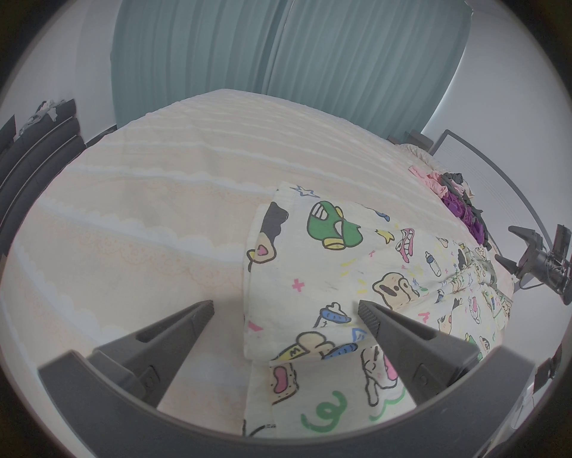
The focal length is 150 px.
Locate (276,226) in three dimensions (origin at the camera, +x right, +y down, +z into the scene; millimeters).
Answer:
(-7, -2, 107)

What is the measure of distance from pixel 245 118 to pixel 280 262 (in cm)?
39.3

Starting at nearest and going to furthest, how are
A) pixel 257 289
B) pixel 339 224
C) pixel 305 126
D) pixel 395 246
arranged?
pixel 257 289, pixel 339 224, pixel 395 246, pixel 305 126

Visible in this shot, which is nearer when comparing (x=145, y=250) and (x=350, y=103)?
(x=145, y=250)

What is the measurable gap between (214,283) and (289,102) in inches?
41.68

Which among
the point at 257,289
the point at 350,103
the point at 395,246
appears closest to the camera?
the point at 257,289

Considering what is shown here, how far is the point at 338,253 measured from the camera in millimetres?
107

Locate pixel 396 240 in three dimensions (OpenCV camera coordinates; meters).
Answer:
(0.119, 0.012, 0.145)

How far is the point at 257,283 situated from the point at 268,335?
2.9cm

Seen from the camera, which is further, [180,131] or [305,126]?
[305,126]

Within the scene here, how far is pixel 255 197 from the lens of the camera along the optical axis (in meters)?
0.15

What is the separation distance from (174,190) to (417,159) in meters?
1.50

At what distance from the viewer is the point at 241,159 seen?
0.19 m

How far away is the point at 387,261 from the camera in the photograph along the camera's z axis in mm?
127

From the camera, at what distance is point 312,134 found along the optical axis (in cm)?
35.9

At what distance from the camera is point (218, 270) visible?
0.09 m

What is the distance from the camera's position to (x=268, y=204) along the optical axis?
5.78 inches

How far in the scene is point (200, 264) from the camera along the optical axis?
0.304ft

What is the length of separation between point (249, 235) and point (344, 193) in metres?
0.14

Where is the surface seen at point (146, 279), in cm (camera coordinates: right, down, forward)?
(-8.8, 3.2, 7.4)

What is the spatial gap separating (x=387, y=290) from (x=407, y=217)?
18.9cm

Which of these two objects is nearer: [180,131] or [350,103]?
[180,131]

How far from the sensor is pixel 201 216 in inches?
4.61
